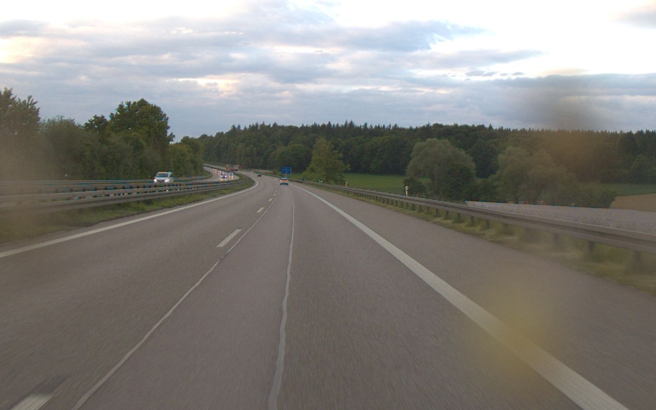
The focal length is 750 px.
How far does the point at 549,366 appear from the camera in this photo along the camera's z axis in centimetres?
623

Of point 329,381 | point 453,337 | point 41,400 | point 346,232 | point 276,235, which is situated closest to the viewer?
point 41,400

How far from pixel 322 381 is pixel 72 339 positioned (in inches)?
105

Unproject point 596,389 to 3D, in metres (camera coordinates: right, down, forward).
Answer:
(1.97, 1.29, 5.60)

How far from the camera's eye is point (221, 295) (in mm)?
9653

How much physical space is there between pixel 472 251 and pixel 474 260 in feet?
5.88

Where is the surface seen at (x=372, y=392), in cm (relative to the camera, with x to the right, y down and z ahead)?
(31, 128, 546)

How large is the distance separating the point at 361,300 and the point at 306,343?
8.39 feet

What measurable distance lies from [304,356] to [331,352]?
260 mm

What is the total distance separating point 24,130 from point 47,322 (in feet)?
238

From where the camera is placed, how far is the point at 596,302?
957 cm

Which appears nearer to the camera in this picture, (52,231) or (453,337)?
(453,337)

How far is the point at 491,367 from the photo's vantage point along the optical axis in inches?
244

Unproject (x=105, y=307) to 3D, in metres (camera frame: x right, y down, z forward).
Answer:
(-2.56, 1.12, 8.67)

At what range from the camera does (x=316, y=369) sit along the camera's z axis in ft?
19.9

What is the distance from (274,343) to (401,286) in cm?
410

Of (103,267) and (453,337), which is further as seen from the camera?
(103,267)

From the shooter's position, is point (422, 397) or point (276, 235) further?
point (276, 235)

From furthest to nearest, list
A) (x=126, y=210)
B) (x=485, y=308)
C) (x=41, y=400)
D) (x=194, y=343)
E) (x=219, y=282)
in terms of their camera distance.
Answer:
1. (x=126, y=210)
2. (x=219, y=282)
3. (x=485, y=308)
4. (x=194, y=343)
5. (x=41, y=400)

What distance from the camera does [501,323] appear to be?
8078 millimetres

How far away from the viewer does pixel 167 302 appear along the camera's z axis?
9.16 m

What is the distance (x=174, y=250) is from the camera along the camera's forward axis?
51.0 ft

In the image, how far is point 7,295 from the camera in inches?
370
